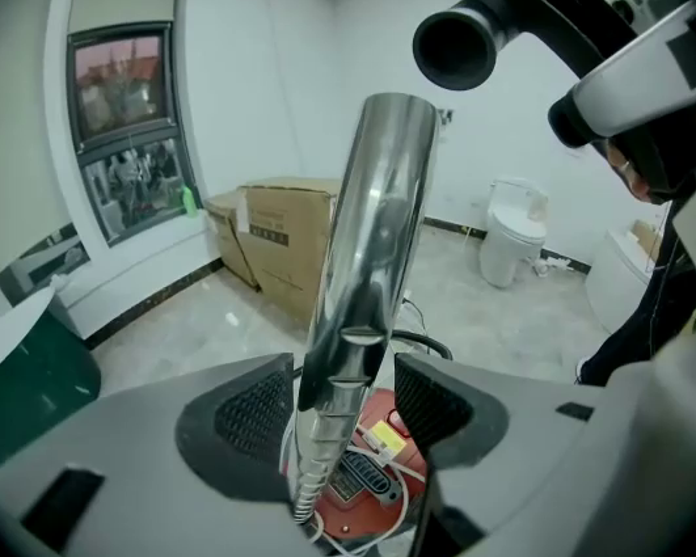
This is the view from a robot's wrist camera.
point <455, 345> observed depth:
85.0 cm.
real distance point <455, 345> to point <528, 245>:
64.0 cm.
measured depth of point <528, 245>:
80.4 cm.
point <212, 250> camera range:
126.7 cm.
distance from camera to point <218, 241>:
113.8 cm.
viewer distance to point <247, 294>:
116.1 cm.
